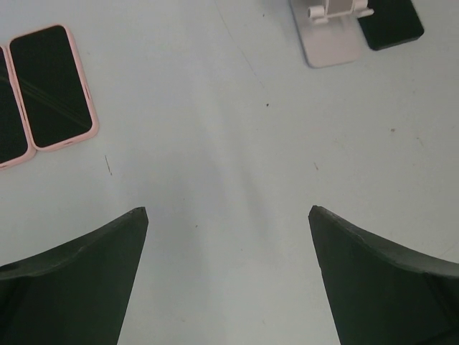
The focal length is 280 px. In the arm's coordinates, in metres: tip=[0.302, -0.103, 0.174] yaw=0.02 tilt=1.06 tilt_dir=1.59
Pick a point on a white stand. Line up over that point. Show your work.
White stand: pixel (325, 21)
Spot straight below the gripper: (231, 216)
Offset right in the picture: about 0.105 m
Offset up in the picture: about 0.205 m
Picture right, in the arm's axes = (cos(yaw), sin(yaw)) = (cos(0.02), sin(0.02)) = (1.000, 0.020)
Picture up, in the arm's axes = (-sin(yaw), cos(yaw)) = (-0.020, 1.000)
Move = offset right * picture right + offset up * picture up = 0.105 * (1.000, 0.020) + 0.205 * (-0.020, 1.000) = (0.101, 0.207) m
New position = tip + move = (0.302, -0.103) + (0.101, 0.207) = (0.403, 0.104) m
Distance to move = sqrt(0.101^2 + 0.207^2) = 0.230 m
Lined up already (within 0.02 m)? 0.230 >= 0.02, so no
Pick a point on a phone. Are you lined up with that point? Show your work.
Phone: pixel (54, 97)
Spot straight below the gripper: (231, 216)
Offset right in the picture: about -0.202 m
Offset up in the picture: about 0.138 m
Picture right, in the arm's axes = (cos(yaw), sin(yaw)) = (cos(0.02), sin(0.02)) = (1.000, 0.020)
Picture up, in the arm's axes = (-sin(yaw), cos(yaw)) = (-0.020, 1.000)
Move = offset right * picture right + offset up * picture up = -0.202 * (1.000, 0.020) + 0.138 * (-0.020, 1.000) = (-0.205, 0.134) m
New position = tip + move = (0.302, -0.103) + (-0.205, 0.134) = (0.097, 0.031) m
Distance to move = sqrt((-0.205)^2 + 0.134^2) = 0.245 m
Lined up (within 0.02 m)? 0.245 >= 0.02, so no
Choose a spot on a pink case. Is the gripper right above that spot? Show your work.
Pink case: pixel (95, 129)
Spot straight below the gripper: (231, 216)
Offset right in the picture: about -0.155 m
Offset up in the picture: about 0.100 m
Picture right, in the arm's axes = (cos(yaw), sin(yaw)) = (cos(0.02), sin(0.02)) = (1.000, 0.020)
Picture up, in the arm's axes = (-sin(yaw), cos(yaw)) = (-0.020, 1.000)
Move = offset right * picture right + offset up * picture up = -0.155 * (1.000, 0.020) + 0.100 * (-0.020, 1.000) = (-0.157, 0.097) m
New position = tip + move = (0.302, -0.103) + (-0.157, 0.097) = (0.145, -0.006) m
Distance to move = sqrt((-0.157)^2 + 0.097^2) = 0.185 m
Lined up (within 0.02 m)? 0.185 >= 0.02, so no
